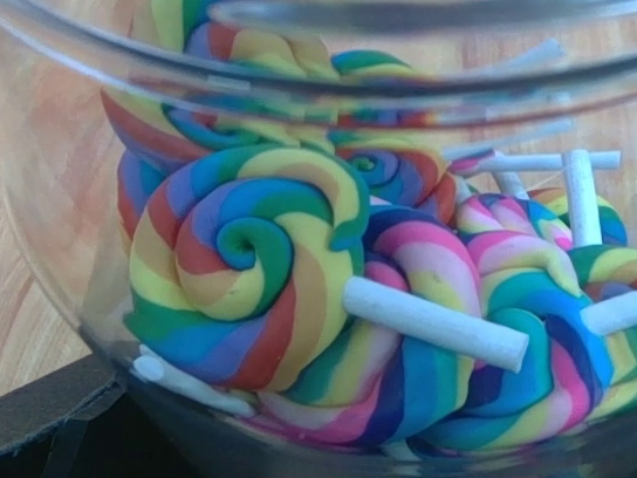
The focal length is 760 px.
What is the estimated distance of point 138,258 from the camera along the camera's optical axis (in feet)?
0.260

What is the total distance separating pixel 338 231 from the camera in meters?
0.074

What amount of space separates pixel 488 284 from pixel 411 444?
0.017 meters

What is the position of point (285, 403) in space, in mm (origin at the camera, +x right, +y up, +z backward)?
(-3, -15, -73)

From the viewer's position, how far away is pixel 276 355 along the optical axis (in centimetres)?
7.3

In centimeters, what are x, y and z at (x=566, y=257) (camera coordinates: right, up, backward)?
(2.5, -0.2, -7.4)

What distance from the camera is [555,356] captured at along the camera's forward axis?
70 mm

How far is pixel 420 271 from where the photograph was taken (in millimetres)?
72

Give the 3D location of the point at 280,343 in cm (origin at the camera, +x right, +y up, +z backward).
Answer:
(-0.3, -1.0, -7.3)

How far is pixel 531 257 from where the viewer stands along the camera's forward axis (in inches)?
2.89

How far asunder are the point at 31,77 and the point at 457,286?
0.143 meters

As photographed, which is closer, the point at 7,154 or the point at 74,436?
the point at 74,436

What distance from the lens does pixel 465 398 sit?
0.069 m

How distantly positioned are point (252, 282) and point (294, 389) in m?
0.011

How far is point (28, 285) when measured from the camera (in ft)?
0.545

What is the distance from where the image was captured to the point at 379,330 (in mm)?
71

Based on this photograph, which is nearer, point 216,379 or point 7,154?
point 216,379

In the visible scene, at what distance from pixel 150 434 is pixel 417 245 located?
0.051 m

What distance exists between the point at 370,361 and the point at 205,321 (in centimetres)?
1.7
